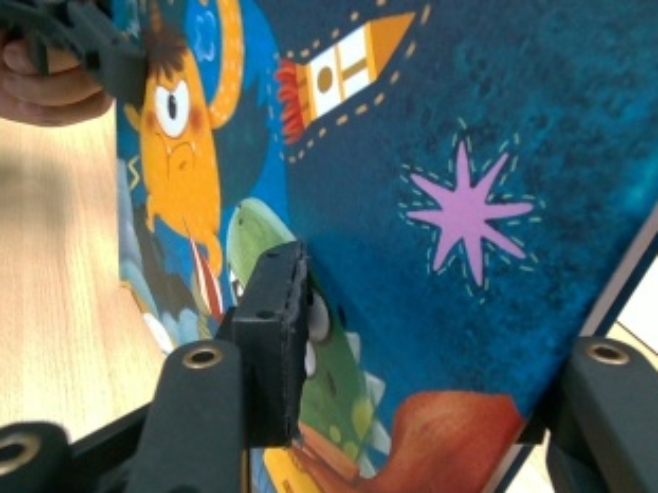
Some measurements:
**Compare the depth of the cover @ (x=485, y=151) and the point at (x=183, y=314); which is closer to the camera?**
Looking at the cover @ (x=485, y=151) and the point at (x=183, y=314), the camera sits closer to the cover @ (x=485, y=151).

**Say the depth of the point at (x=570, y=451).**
The camera's distance to the point at (x=570, y=451) comes out to 65 millimeters.

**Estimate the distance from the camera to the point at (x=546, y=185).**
Measured from the camera, the point at (x=546, y=185) is 60 millimeters away.

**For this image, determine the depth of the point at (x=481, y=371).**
The depth at the point at (x=481, y=371) is 70 millimeters.

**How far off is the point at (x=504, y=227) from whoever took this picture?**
The distance between the lens and the point at (x=504, y=227) is 64 millimeters.

